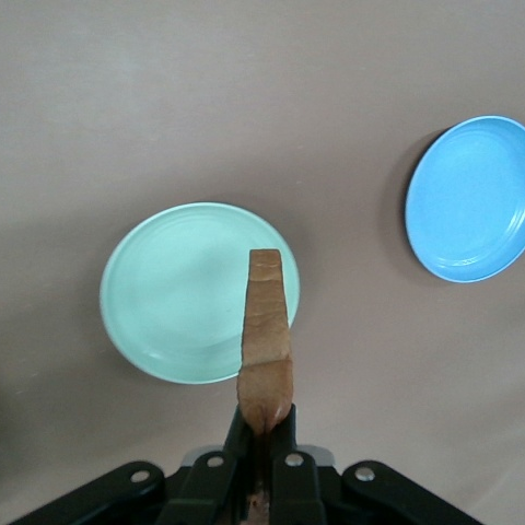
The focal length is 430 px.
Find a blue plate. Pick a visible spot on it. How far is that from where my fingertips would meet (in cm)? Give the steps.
Where the fingertips would meet: at (264, 427), depth ≈ 16.4 cm
Blue plate: at (478, 188), depth ≈ 51.8 cm
Forward = object depth − fingertip depth = 51.8 − 16.4 = 35.4 cm
Right of the fingertips ≈ 24.0 cm
Down from the fingertips ≈ -15.9 cm
Total distance = √(forward² + right² + down²) = √(35.4² + 24.0² + (-15.9)²) = 45.6 cm
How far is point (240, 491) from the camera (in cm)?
12.4
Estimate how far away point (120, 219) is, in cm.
41.5
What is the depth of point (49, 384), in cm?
44.1
